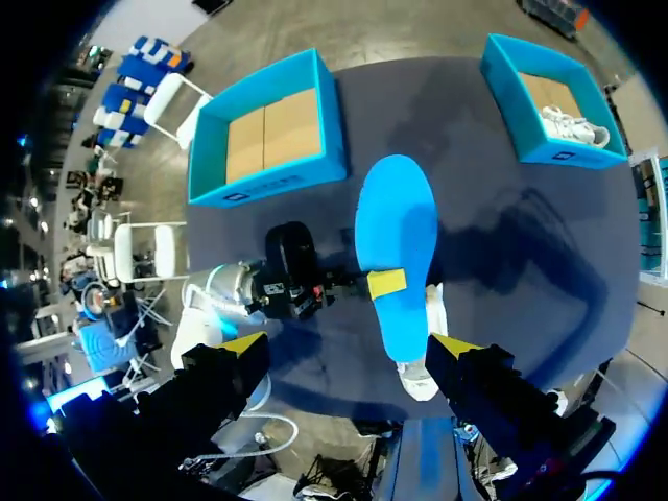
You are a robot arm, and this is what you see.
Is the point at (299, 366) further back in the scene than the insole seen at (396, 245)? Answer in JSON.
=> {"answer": true}
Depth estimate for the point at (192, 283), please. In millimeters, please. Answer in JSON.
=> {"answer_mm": 294}
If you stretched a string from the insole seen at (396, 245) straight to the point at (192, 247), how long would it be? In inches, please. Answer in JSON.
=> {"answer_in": 27.7}
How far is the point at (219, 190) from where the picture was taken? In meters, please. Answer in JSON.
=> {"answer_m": 0.395}
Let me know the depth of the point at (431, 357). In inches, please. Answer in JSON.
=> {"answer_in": 4.2}
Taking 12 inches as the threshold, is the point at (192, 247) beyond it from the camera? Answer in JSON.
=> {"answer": true}
